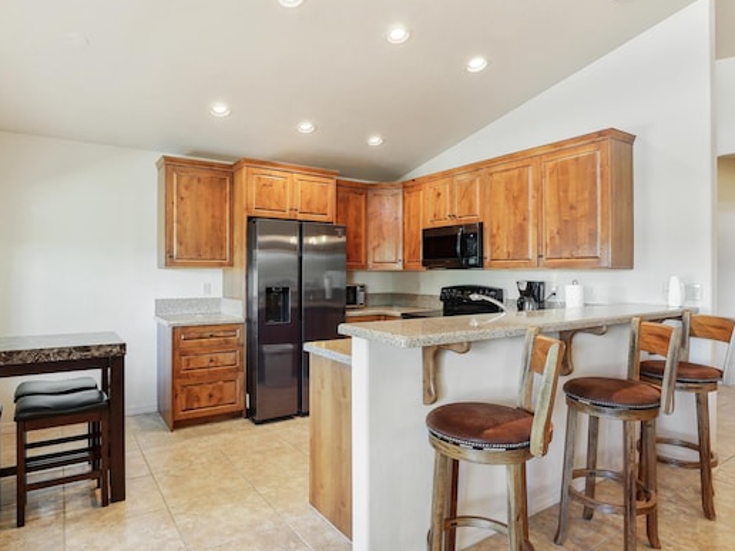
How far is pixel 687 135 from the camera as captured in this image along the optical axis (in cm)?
322

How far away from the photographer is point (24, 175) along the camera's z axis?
3668 millimetres

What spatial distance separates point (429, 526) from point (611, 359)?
5.38ft

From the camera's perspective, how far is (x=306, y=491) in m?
2.75

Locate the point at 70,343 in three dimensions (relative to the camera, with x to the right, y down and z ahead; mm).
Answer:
(-1679, 386, 2467)

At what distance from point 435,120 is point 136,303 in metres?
3.34

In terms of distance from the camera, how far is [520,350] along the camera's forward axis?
2.36 metres

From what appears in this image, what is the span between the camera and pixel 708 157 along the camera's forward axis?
3127 mm

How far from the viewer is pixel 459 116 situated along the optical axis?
4293mm

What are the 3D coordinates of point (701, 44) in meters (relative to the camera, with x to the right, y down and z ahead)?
(2.25, -1.56, 3.13)

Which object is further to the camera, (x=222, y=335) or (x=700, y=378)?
(x=222, y=335)

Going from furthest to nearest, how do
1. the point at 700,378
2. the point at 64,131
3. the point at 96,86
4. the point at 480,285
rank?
the point at 480,285 → the point at 64,131 → the point at 96,86 → the point at 700,378

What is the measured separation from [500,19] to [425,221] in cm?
217

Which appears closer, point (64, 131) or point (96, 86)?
point (96, 86)

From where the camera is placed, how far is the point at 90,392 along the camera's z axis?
8.58 feet

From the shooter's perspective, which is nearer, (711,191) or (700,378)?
(700,378)

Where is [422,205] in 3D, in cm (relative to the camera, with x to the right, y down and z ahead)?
(58, -76, 489)

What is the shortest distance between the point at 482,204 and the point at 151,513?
3477 millimetres

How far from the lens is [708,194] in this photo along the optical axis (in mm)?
3136

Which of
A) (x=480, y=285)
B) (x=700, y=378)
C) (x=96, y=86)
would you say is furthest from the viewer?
(x=480, y=285)

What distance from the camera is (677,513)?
8.49 feet

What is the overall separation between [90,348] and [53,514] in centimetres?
93

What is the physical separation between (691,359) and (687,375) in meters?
0.83
